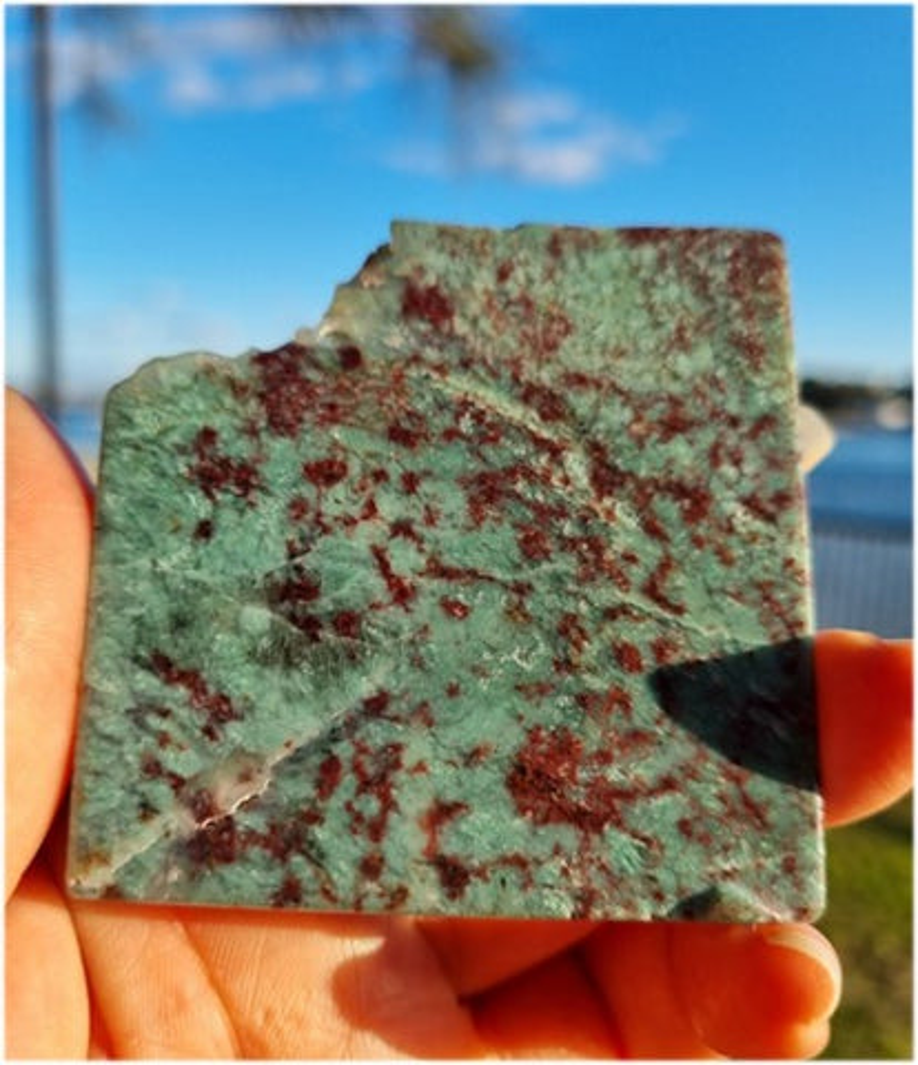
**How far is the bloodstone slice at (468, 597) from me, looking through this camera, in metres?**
0.154 m

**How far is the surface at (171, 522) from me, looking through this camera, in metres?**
0.154 m

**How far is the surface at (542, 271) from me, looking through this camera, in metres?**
0.159 m

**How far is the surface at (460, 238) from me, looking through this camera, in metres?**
0.159 m

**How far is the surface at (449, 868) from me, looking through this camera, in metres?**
0.149 m

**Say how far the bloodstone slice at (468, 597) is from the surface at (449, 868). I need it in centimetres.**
2.5 cm

